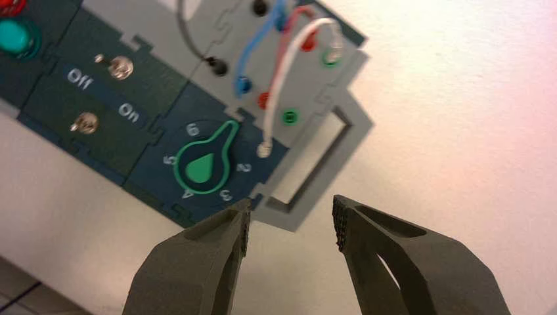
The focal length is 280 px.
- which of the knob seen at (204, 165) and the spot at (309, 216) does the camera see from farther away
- The spot at (309, 216) is more distant.
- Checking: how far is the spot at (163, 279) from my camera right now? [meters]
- Approximately 0.070m.
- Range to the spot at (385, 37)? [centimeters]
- Close to 30.4cm.
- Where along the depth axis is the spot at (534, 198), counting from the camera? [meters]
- The depth is 0.335m.
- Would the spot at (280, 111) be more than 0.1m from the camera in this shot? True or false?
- True.
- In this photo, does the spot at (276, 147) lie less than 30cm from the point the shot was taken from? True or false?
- True.
